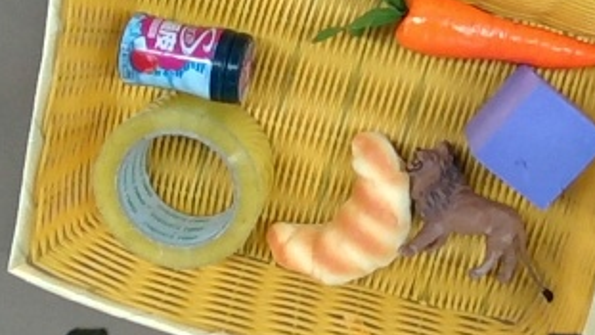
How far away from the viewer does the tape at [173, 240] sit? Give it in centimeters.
That's 50.4 cm.
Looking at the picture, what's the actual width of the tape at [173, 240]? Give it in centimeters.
About 11.6 cm.
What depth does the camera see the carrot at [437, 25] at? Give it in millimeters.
The carrot at [437, 25] sits about 471 mm away.
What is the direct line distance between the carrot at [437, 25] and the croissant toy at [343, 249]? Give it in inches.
approx 6.4 in
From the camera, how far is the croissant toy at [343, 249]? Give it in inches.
The depth is 19.7 in.
